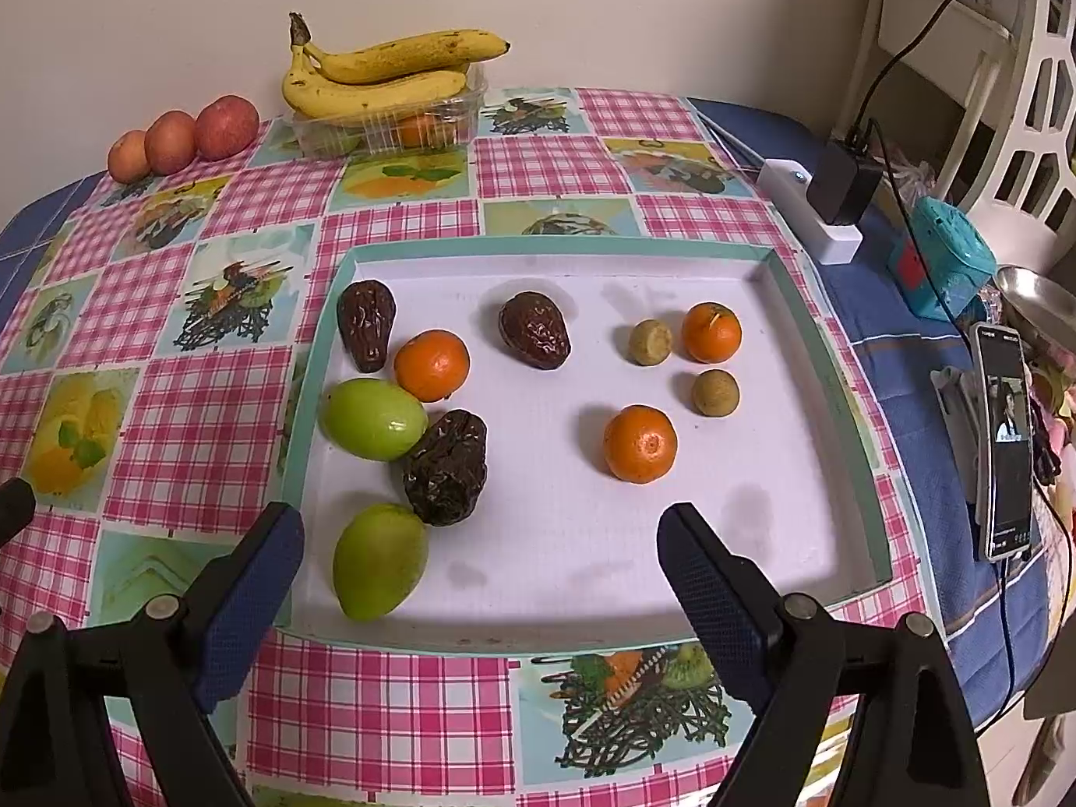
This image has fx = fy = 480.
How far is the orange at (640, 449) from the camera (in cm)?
22.8
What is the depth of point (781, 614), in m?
0.063
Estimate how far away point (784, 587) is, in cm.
18.8
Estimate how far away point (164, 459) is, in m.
0.250
